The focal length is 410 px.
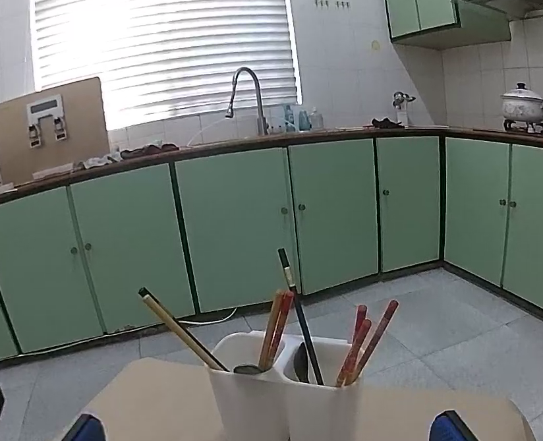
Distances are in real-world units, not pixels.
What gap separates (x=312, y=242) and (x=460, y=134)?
0.947 m

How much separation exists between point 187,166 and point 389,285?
3.830 ft

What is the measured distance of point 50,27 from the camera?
179.2 centimetres

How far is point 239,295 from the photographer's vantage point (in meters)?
1.802

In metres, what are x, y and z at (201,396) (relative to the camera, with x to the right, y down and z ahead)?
(-0.095, 0.233, 0.500)

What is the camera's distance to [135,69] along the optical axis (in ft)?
6.546

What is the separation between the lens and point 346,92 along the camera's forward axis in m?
2.398

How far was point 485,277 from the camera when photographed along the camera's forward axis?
1833mm

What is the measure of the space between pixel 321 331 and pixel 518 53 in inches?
77.04

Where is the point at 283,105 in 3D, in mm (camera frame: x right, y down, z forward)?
(66, -668, 2285)

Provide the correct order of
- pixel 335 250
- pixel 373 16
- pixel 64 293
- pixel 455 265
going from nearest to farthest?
pixel 64 293 → pixel 335 250 → pixel 455 265 → pixel 373 16

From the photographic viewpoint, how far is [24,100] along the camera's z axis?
5.084ft

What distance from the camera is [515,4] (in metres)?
1.621

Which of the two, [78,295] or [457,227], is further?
[457,227]

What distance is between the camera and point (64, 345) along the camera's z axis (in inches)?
62.86

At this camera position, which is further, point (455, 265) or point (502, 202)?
point (455, 265)

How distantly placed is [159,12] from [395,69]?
1494 millimetres

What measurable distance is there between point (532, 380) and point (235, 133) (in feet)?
6.120

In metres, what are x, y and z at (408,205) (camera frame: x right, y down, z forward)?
(0.704, -0.092, 2.022)

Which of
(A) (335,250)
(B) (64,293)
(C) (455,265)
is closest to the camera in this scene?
(B) (64,293)

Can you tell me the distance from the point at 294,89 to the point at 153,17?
91.1 cm

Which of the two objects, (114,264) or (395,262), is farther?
(395,262)

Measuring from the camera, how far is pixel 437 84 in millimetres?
2591
